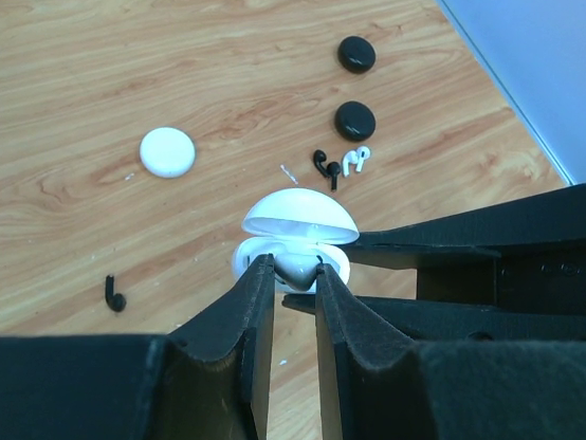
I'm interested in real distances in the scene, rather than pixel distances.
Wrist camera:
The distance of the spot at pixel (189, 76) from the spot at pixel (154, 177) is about 0.12m.
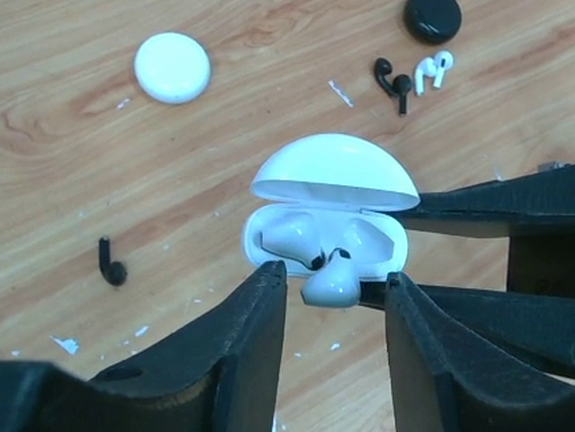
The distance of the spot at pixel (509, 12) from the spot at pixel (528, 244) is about 0.35m.
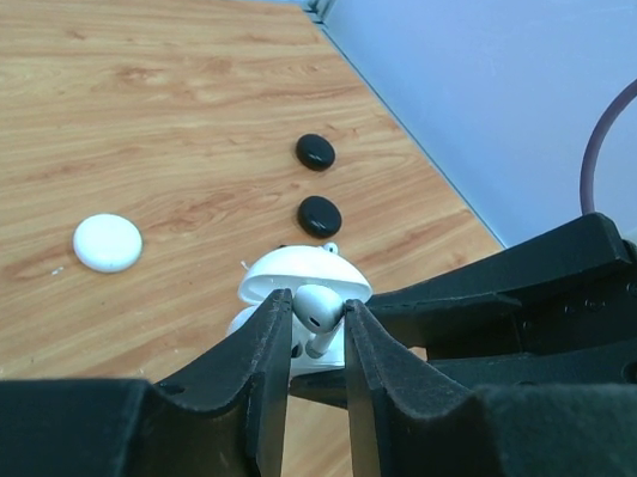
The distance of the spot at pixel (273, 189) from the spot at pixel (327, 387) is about 0.36m.
